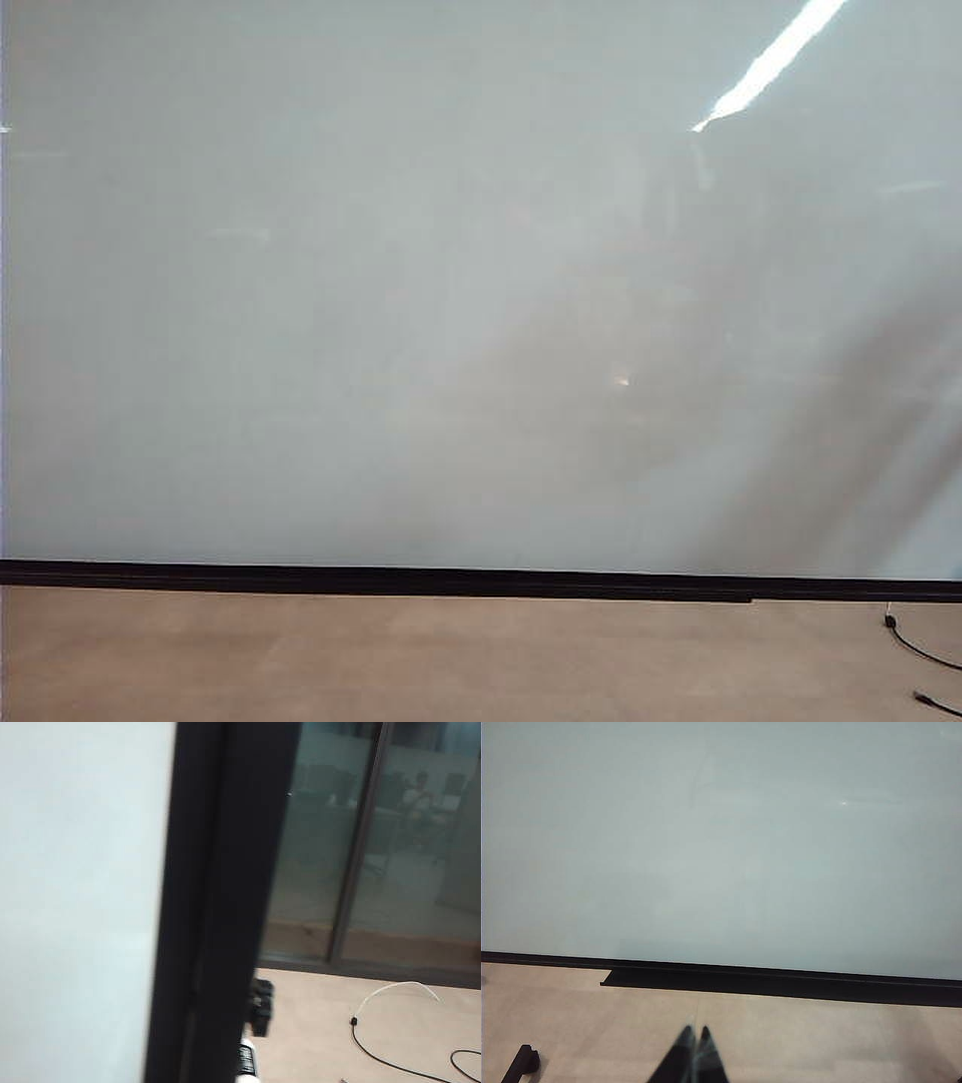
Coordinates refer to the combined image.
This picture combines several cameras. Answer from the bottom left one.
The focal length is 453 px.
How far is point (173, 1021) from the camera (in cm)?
17.4
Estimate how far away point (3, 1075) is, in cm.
18.4
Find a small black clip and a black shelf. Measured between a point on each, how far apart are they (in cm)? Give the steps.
Small black clip: pixel (261, 1004), depth ≈ 18.0 cm
Black shelf: pixel (218, 1017), depth ≈ 16.8 cm
Difference across the image ≈ 1.6 cm
Depth difference = 18.0 - 16.8 = 1.2 cm
Straight-line distance = √(difference across the image² + depth difference²) = √(1.6² + 1.2²) = 2.0 cm
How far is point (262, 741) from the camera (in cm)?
13.4
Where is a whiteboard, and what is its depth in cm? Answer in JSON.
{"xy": [43, 917], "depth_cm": 16.1}
